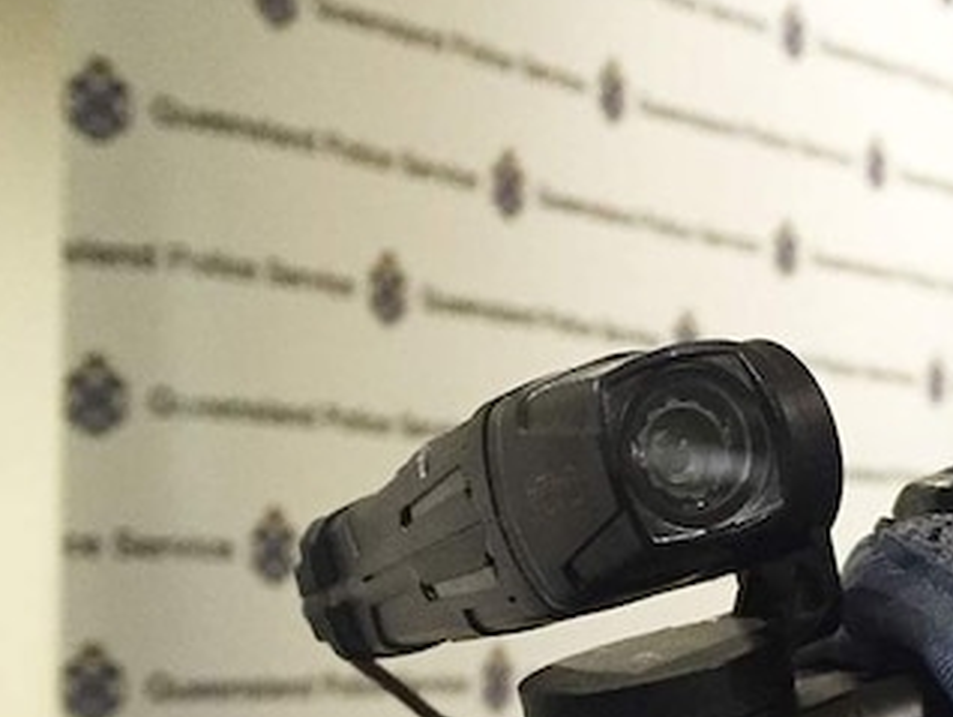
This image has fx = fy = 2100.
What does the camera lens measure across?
1.6 cm
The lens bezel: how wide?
1.9 cm
